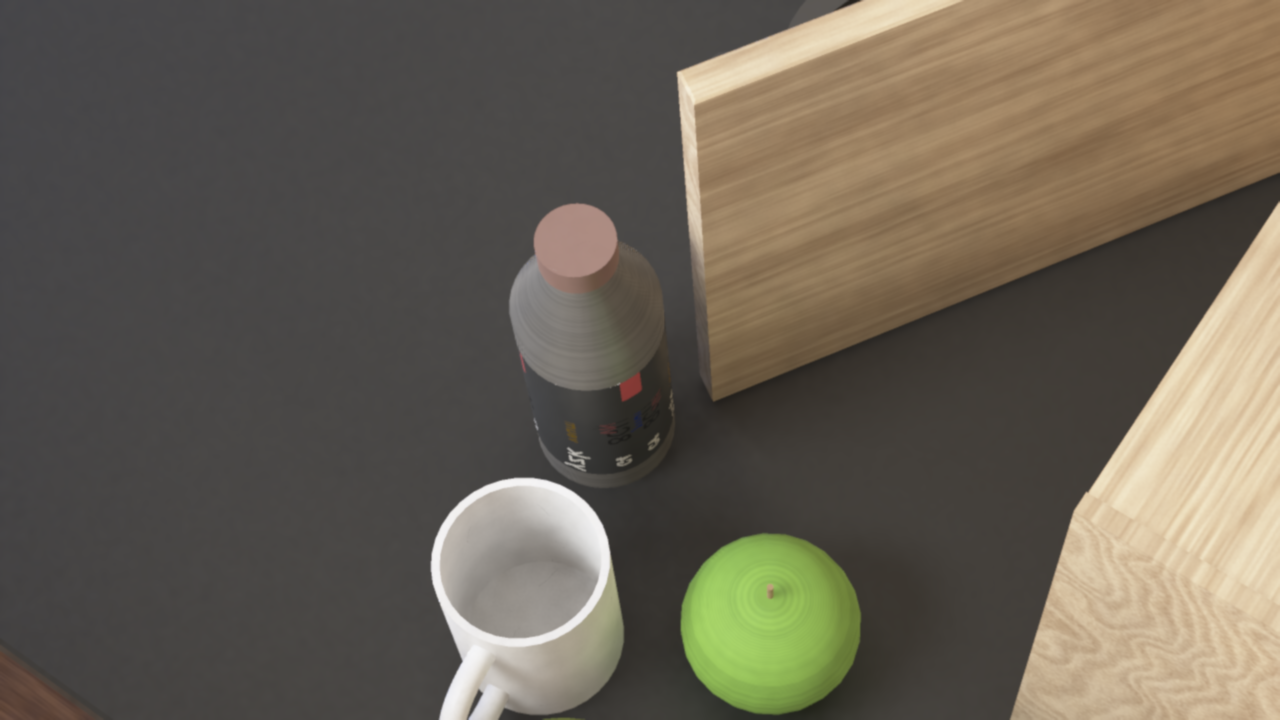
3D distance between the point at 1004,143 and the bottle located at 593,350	17.6 cm
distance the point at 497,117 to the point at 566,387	21.0 cm
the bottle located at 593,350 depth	87.2 cm
